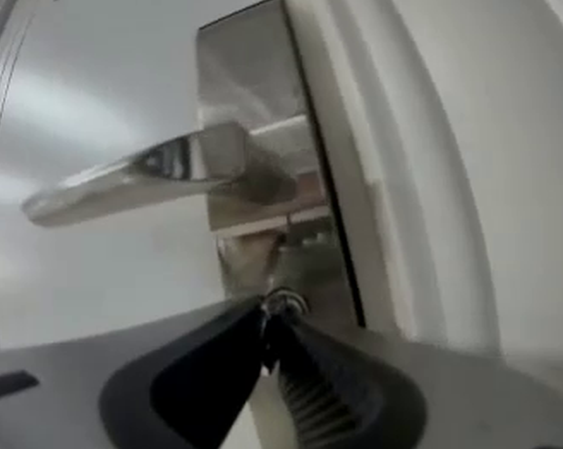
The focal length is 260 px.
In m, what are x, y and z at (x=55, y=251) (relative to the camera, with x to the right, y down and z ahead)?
(-0.215, 0.035, 0.204)

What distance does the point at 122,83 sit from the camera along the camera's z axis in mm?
183

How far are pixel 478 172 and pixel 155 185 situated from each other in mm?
121

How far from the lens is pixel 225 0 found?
15.5cm

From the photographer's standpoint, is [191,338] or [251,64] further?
[251,64]

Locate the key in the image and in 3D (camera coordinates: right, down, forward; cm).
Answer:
(285, 300), at (0.2, 3.8, 13.1)

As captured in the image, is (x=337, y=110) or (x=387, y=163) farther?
(x=337, y=110)

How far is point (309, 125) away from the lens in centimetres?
12.8

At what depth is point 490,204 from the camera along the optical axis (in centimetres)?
8.1

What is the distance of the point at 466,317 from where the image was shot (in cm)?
8.9

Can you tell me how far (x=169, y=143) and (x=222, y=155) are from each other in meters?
0.021

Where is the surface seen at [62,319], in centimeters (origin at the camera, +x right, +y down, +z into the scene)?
(-20.4, 10.0, 20.1)

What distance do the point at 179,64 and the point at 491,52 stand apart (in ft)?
0.649

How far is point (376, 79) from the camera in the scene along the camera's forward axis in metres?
0.098

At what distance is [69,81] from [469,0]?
0.359m

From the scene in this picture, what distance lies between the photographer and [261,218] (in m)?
0.132

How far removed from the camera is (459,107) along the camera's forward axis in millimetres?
83

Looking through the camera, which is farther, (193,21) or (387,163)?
(193,21)
